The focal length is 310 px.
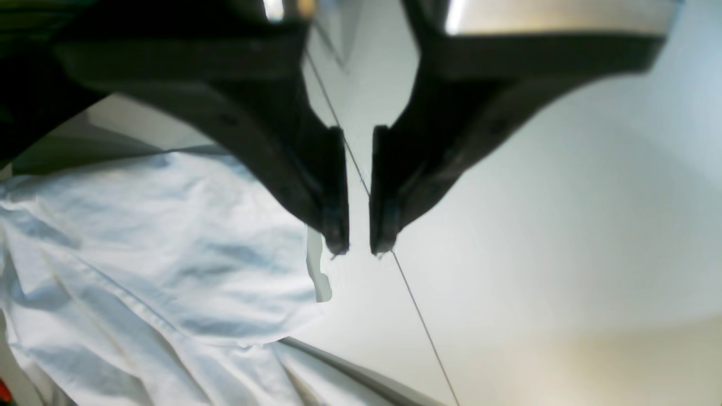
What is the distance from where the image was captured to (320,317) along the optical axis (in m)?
0.27

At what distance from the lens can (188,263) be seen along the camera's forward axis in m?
0.25

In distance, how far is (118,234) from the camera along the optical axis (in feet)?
0.80

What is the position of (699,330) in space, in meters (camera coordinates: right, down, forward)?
(0.264, 0.099, 0.237)

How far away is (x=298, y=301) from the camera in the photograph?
0.861 ft

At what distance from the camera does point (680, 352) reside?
24.3cm

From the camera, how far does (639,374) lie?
0.25m

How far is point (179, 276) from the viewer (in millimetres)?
253

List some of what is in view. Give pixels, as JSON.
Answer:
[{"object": "t-shirt", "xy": [141, 254]}]

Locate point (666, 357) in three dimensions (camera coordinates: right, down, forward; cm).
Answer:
(24.4, 12.3, 24.5)

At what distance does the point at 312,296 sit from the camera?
0.860 ft
